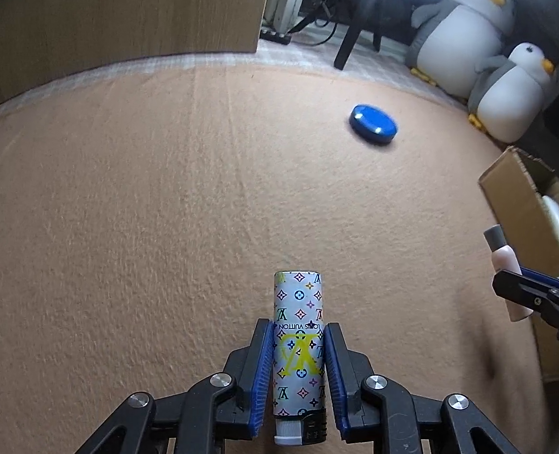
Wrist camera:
Prompt: In this picture, how far from the camera is the spot at pixel column 354, row 255? (Unit: millimeters) Just the number.
Response: 178

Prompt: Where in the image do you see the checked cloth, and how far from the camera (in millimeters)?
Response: No checked cloth visible

Prompt: how far apart the patterned white lighter at column 299, row 354 and the spot at pixel column 128, row 186
(Unit: millimeters) Just the number.
Response: 157

